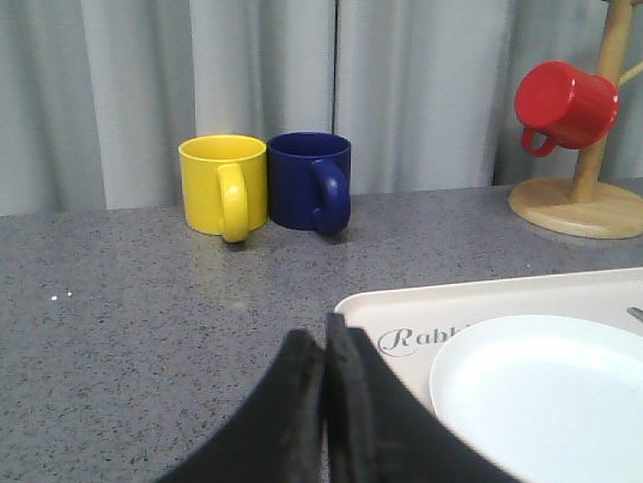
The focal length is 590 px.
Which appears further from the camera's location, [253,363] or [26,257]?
[26,257]

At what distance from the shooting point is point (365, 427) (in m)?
0.081

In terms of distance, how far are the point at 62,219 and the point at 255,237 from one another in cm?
21.3

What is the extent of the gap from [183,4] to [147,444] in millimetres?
448

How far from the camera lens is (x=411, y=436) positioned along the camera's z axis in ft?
0.253

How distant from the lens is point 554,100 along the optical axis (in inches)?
21.41

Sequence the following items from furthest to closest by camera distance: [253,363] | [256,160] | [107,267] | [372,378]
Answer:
[256,160] → [107,267] → [253,363] → [372,378]

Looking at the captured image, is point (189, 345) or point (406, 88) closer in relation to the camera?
point (189, 345)

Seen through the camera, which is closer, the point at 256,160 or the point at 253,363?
the point at 253,363

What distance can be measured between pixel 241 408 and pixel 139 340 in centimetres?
37.3

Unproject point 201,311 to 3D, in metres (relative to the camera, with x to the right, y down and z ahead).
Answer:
(-0.096, 0.056, 0.473)

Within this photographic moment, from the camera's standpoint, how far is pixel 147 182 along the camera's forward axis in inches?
25.89

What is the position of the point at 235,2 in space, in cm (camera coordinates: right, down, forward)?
(-8.8, -24.2, 59.7)

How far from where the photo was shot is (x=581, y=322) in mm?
422

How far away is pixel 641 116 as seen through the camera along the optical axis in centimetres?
73.1

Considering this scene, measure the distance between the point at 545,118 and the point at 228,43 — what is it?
12.80 inches

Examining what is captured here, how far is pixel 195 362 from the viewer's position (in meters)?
0.415

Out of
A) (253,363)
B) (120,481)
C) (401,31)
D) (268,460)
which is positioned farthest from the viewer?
(401,31)

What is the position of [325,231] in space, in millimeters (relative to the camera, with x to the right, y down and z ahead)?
(4, -10, 589)

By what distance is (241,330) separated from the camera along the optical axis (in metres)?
0.450

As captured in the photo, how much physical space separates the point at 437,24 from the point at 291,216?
264 millimetres

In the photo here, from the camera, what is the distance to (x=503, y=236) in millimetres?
601

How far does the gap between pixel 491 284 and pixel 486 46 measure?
295 millimetres
